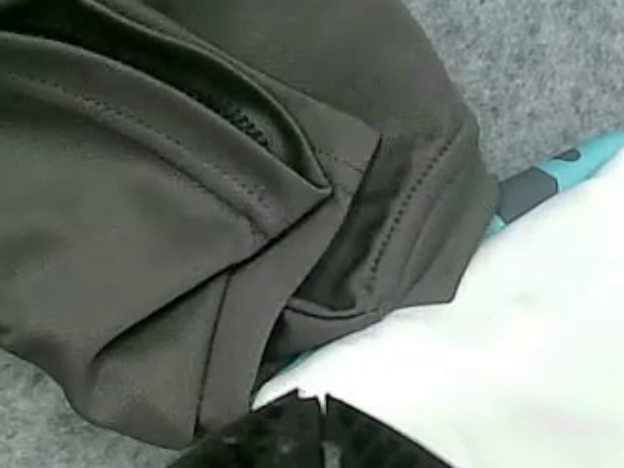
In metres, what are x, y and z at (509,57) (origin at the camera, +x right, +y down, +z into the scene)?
(0.058, -0.052, 0.254)

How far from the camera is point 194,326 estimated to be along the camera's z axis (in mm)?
206

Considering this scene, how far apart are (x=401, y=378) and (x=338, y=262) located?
33 millimetres

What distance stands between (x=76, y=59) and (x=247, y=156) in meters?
0.041

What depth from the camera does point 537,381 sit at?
0.728 ft

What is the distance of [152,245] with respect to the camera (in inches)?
7.98

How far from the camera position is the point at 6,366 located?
22.9cm

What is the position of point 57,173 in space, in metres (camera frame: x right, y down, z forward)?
(-0.057, -0.013, 0.200)

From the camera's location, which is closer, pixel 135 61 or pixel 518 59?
pixel 135 61

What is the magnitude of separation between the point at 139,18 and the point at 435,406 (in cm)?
11.7

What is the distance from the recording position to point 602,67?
263 mm

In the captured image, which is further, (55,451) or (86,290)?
(55,451)

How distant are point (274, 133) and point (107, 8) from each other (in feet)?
0.149

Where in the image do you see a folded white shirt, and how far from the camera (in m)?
[602,410], 0.230 m

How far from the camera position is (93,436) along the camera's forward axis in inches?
9.38

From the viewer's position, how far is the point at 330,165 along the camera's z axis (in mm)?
211

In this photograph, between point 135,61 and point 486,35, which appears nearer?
point 135,61

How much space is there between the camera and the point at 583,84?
0.860 feet
